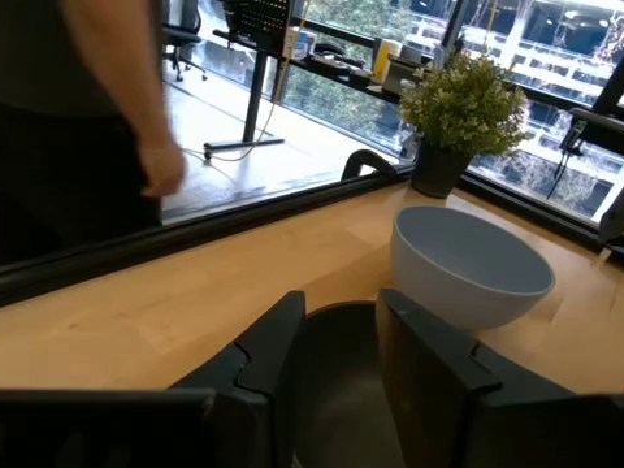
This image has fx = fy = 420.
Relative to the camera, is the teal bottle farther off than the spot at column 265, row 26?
Not in frame
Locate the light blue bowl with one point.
column 467, row 265
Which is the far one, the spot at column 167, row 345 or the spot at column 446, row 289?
The spot at column 446, row 289
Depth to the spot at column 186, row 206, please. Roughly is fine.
About 2193 mm
